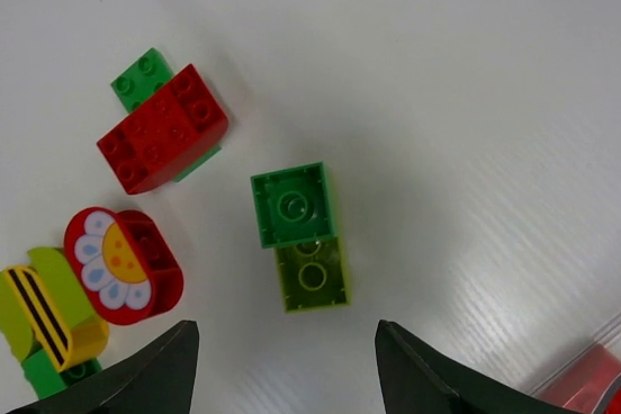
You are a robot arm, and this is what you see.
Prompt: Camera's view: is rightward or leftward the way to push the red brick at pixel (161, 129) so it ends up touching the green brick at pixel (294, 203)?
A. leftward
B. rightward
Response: B. rightward

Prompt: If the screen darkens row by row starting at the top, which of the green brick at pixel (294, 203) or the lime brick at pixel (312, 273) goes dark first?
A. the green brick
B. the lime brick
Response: A. the green brick

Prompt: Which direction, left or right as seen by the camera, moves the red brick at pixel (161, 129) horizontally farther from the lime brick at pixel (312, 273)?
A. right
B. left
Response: B. left

